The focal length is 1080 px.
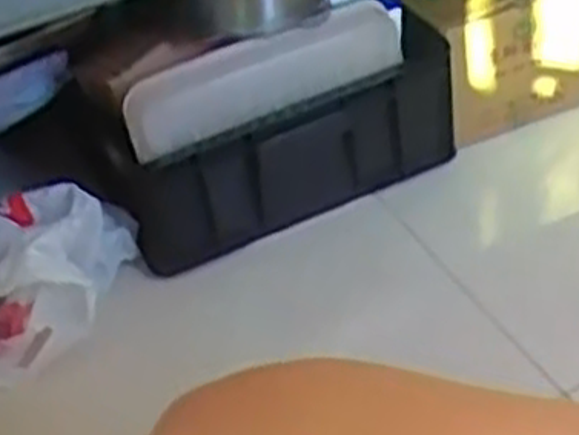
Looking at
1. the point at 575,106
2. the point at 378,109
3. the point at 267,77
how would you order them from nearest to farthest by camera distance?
the point at 267,77, the point at 378,109, the point at 575,106

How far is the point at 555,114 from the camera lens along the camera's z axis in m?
1.312

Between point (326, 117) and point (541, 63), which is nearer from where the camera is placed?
point (326, 117)

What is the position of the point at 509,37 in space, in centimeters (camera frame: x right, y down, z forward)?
(25.1, -20.6, 124.6)

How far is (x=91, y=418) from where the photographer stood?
1.159 meters

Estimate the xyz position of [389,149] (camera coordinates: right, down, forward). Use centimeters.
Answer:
(11.5, -7.7, 124.6)

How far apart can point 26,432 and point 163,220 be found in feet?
0.883

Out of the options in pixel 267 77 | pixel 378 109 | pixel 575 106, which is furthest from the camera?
pixel 575 106

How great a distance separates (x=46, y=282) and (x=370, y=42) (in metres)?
0.424

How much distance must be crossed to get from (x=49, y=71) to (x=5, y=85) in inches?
2.76

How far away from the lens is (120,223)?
3.839ft

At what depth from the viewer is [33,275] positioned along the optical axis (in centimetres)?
102.3

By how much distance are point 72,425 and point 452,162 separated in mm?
527

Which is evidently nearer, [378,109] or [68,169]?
[378,109]

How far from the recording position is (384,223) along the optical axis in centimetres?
118.6

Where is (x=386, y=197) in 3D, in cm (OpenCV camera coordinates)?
(10.9, -2.3, 122.7)

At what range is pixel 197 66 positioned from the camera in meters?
1.056

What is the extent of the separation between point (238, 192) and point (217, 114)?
0.123m

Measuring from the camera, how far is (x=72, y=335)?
43.87 inches

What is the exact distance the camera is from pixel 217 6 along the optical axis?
1133 mm

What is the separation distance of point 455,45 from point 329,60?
0.172m

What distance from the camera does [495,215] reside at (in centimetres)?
129.7

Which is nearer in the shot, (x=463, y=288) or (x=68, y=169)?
(x=463, y=288)
